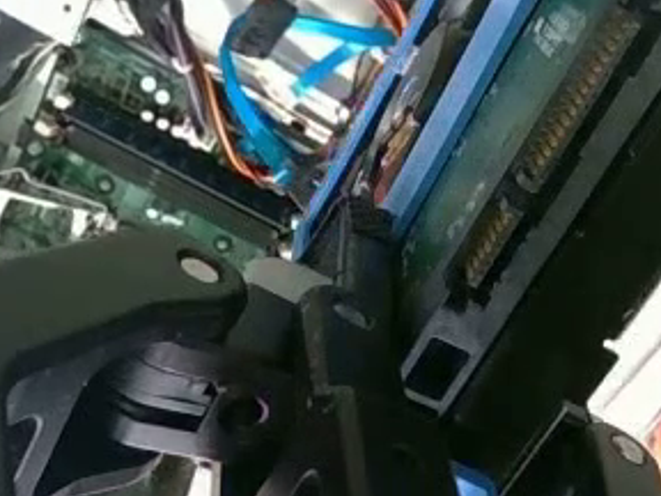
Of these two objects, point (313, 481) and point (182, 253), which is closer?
point (313, 481)

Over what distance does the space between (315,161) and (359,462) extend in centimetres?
38.4

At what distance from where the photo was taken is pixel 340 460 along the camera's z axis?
0.085 metres

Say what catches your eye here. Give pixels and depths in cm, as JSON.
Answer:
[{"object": "disk", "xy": [568, 95], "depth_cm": 11.0}]

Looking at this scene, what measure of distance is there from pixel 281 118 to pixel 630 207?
0.363 metres

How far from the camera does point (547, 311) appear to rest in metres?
0.115

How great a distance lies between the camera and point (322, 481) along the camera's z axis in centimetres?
8.7

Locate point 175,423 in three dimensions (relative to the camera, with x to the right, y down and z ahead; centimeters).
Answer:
(-1.9, 2.1, 10.9)

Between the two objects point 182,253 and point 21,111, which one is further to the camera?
point 21,111

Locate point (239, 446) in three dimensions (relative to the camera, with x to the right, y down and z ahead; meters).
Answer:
(-0.011, 0.024, 0.109)

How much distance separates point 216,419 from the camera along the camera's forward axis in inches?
4.33

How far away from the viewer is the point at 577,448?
0.121 m

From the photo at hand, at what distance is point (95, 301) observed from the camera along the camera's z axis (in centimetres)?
9.5

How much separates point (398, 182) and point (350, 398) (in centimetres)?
7.2

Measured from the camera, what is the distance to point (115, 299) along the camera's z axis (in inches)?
3.82

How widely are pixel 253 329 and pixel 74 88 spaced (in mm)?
422

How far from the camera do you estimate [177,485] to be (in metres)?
0.600

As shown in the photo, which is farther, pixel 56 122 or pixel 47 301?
pixel 56 122
